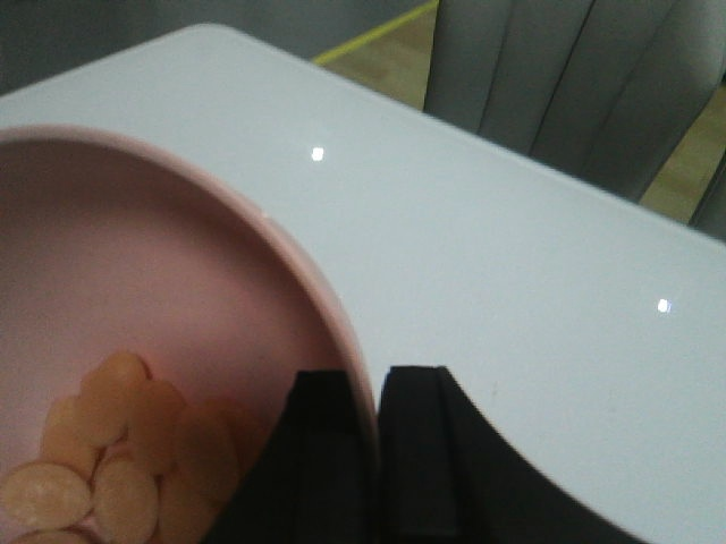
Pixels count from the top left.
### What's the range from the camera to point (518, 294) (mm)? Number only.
486

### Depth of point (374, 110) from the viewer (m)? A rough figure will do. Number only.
0.70

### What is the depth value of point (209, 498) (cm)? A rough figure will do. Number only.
15

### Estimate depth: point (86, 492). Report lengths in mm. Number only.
154

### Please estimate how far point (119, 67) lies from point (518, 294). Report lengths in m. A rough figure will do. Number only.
0.57

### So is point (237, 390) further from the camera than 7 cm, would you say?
Yes.

